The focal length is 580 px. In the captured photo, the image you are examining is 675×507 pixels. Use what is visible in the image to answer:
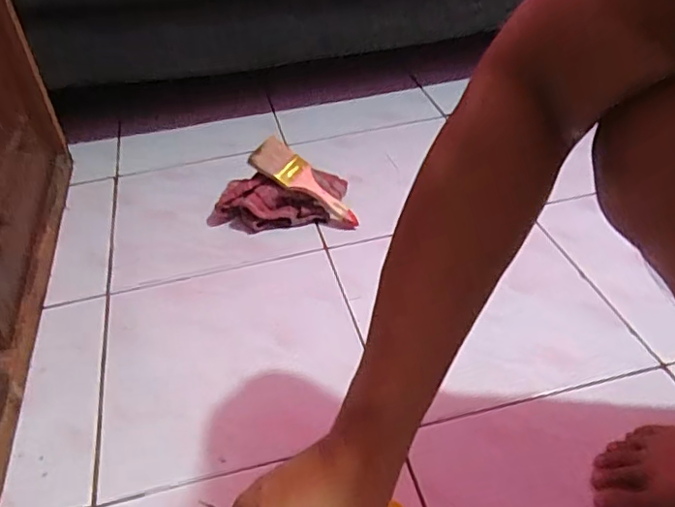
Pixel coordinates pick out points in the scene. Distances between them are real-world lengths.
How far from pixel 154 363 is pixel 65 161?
55.6 cm

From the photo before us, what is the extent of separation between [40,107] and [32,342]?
456 millimetres

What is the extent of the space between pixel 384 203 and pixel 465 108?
57.4 cm

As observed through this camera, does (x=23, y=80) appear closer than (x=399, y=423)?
No

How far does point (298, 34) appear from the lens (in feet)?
3.104

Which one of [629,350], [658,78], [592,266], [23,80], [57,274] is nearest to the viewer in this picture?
[658,78]

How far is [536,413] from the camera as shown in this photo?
0.599m

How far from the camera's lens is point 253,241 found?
840 mm

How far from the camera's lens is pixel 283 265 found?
0.797 metres

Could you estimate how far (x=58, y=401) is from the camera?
64.8 centimetres

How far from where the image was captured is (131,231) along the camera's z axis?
86.2 cm

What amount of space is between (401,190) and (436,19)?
32.8cm

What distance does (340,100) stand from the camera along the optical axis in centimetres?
116.2

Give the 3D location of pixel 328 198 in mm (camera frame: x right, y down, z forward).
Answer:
(-13, -82, 848)

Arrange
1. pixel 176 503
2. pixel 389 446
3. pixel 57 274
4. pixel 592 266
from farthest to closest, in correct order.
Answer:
pixel 57 274 → pixel 592 266 → pixel 176 503 → pixel 389 446

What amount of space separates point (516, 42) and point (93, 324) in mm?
638

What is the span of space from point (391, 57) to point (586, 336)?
68.1cm

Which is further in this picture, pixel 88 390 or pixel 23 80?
pixel 23 80

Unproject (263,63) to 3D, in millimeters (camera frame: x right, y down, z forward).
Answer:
(-133, -342, 1031)

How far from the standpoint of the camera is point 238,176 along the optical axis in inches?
36.73

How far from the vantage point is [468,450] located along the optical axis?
0.554m

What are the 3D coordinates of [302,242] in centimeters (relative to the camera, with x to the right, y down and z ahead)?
(-5.1, -1.6, 83.3)
